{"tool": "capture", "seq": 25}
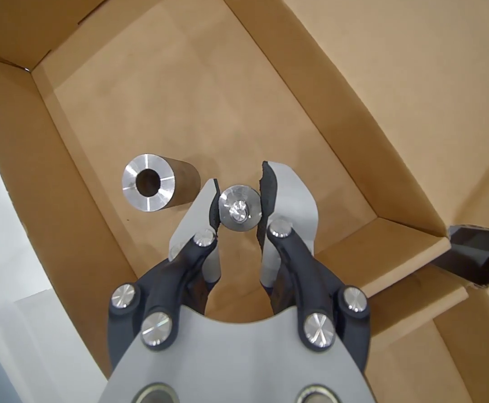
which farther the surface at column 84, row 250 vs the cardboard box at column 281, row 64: The surface at column 84, row 250
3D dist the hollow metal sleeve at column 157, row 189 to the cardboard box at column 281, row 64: 0.13m
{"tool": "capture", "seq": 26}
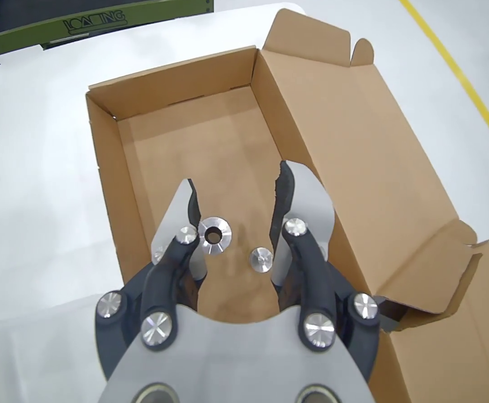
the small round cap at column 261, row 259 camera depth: 0.27m
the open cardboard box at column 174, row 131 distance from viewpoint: 0.30m
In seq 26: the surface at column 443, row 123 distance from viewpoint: 1.03m
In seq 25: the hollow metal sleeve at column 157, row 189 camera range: 0.15m
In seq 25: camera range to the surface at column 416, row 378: 0.16m
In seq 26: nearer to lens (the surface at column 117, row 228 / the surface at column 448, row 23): The surface at column 117, row 228
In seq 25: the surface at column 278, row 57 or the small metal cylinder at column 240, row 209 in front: The small metal cylinder at column 240, row 209
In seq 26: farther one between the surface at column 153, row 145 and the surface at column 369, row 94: The surface at column 369, row 94
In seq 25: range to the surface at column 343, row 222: 0.16m
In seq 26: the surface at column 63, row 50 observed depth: 0.31m
